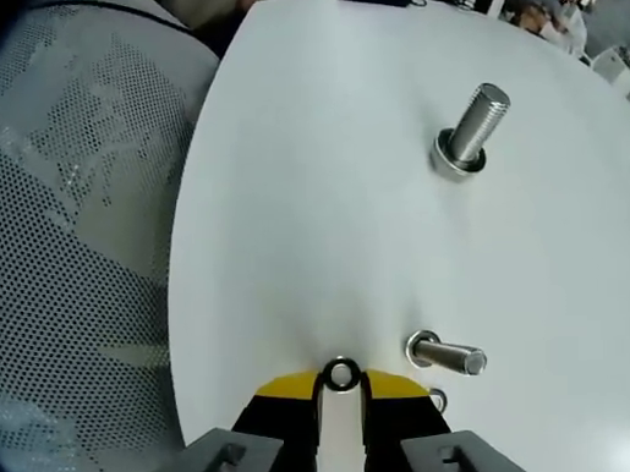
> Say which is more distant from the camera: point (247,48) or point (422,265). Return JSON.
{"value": "point (247,48)"}
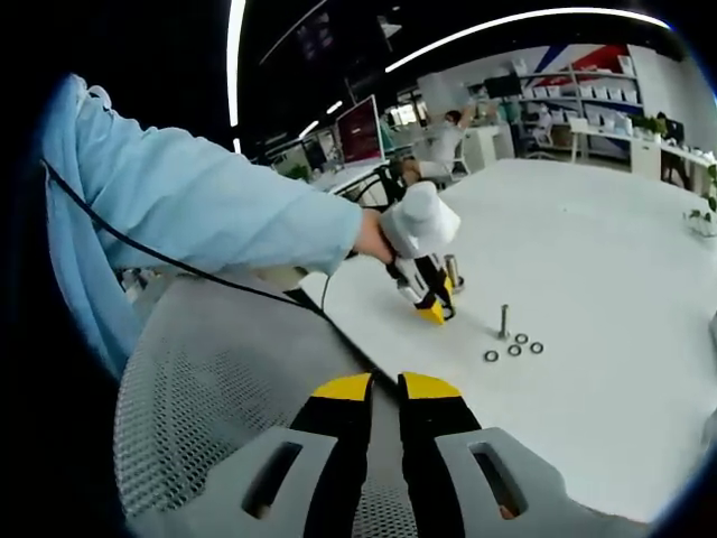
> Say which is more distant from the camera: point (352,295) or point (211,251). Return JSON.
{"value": "point (352,295)"}
